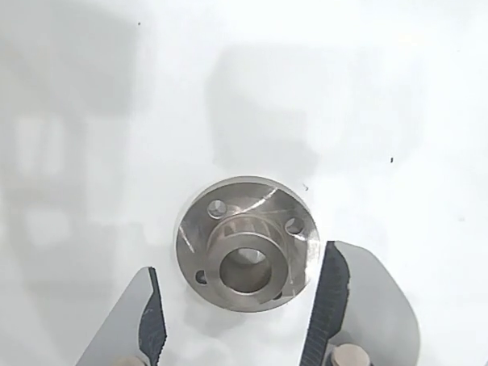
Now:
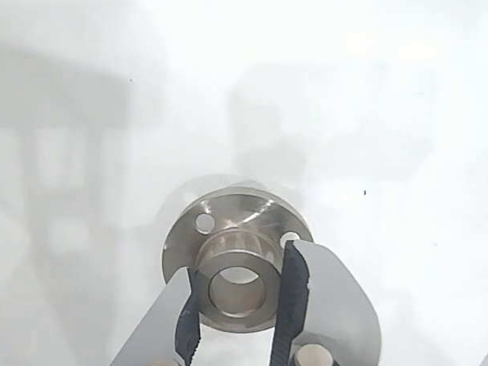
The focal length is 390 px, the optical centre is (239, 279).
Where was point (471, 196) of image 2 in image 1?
out of view
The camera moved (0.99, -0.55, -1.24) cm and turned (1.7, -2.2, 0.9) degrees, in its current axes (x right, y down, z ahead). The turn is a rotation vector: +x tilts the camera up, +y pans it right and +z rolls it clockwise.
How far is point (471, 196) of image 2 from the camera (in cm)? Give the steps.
Match in image 1: out of view, so can't triangulate
Depth by eye ≈ 14.5 cm
